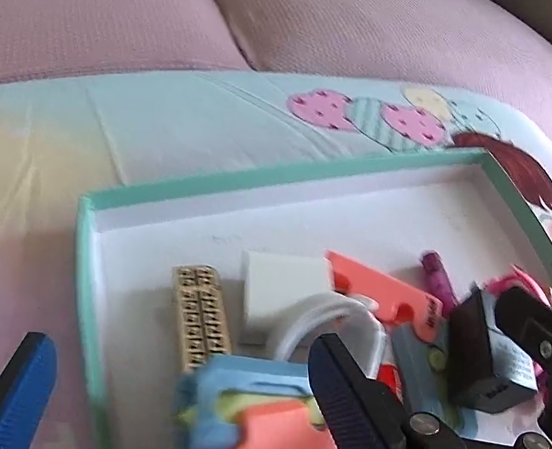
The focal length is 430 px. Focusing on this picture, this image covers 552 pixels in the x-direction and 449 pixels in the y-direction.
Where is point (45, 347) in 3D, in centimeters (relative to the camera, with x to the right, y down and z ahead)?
(-5.5, 3.1, 9.0)

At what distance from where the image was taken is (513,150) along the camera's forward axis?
0.359m

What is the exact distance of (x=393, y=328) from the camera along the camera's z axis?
0.664 ft

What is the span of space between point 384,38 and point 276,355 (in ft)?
1.443

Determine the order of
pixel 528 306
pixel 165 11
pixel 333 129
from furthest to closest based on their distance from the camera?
pixel 165 11
pixel 333 129
pixel 528 306

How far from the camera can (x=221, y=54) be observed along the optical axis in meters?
0.422

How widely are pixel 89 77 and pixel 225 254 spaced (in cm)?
21.0

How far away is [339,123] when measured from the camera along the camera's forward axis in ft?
1.059

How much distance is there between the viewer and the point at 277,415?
133mm

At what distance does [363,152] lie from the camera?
303 millimetres

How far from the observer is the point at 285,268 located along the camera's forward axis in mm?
197

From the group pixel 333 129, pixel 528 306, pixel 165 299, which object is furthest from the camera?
pixel 333 129

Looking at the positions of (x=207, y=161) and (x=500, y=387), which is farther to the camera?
(x=207, y=161)

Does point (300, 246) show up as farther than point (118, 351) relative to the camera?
Yes

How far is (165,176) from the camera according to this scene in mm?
253

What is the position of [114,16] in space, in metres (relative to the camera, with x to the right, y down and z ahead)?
(-0.168, -0.233, 0.404)

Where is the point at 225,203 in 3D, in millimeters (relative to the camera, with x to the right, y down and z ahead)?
(-28, -12, 240)

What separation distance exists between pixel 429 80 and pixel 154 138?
34.3cm

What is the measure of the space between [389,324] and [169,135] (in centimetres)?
18.6

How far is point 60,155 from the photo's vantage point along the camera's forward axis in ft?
0.812

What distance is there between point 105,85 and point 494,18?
0.750 m

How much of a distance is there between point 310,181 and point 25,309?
0.576 feet
